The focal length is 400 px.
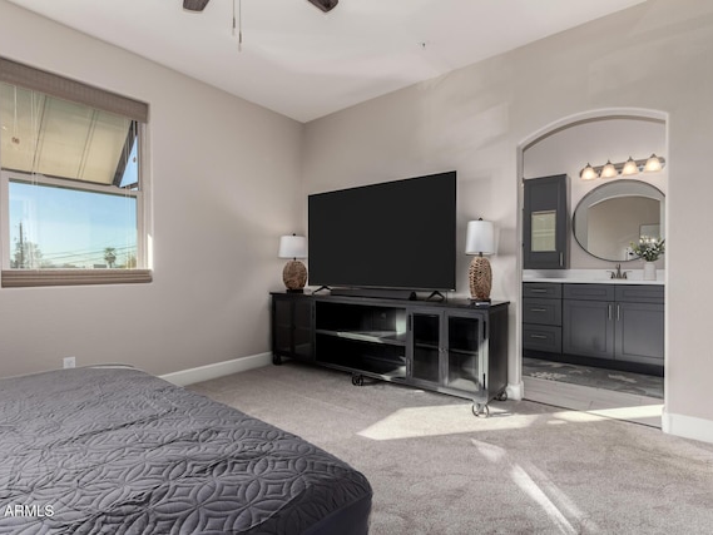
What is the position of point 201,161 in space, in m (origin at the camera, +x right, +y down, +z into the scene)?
(-1.39, -0.96, 3.63)

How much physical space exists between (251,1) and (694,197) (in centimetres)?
299

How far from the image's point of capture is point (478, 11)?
8.56ft

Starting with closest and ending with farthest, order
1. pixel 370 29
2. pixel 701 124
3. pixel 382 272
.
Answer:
pixel 701 124, pixel 370 29, pixel 382 272

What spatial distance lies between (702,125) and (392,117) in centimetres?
234

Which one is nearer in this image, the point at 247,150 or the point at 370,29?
the point at 370,29

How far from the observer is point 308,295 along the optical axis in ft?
13.0

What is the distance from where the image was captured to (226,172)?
3828 millimetres

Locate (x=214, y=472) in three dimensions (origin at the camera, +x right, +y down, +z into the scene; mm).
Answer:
(-314, 457, 898)

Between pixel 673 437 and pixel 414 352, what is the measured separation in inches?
66.5

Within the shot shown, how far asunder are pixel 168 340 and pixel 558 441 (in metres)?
3.00

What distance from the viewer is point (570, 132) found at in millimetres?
4589

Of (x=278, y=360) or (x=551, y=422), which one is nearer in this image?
(x=551, y=422)

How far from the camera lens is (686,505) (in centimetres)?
169

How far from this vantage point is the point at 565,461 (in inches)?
81.7

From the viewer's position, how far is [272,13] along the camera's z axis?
2.66 m

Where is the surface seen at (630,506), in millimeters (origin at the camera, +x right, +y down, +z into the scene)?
(1178, 1027, 1688)

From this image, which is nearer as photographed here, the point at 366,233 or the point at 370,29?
the point at 370,29

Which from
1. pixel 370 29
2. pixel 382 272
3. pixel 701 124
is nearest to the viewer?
pixel 701 124

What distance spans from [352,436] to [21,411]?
5.38 feet

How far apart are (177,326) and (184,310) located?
15cm

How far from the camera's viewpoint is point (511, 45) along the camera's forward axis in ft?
9.95

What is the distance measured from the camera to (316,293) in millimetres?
3991
